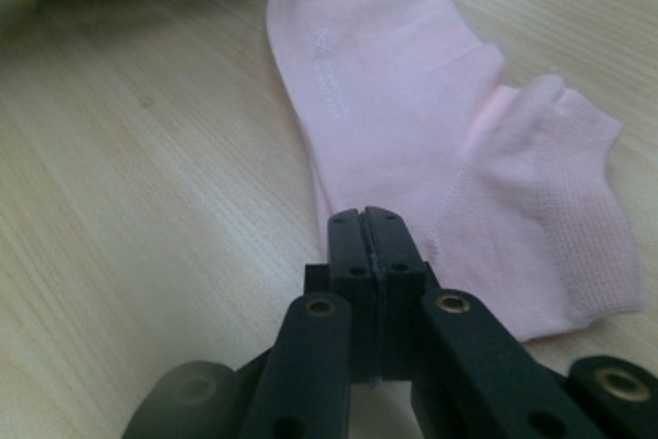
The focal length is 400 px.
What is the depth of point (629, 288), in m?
0.092
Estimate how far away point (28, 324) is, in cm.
11.1
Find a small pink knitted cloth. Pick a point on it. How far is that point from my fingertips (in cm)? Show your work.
Where the fingertips would meet: at (357, 242), depth ≈ 11.2 cm
Small pink knitted cloth: at (445, 147), depth ≈ 12.3 cm
Forward = object depth − fingertip depth = 12.3 − 11.2 = 1.1 cm
Right of the fingertips ≈ 2.8 cm
Down from the fingertips ≈ -2.9 cm
Straight-line distance = √(forward² + right² + down²) = √(1.1² + 2.8² + (-2.9)²) = 4.2 cm
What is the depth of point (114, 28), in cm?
18.5
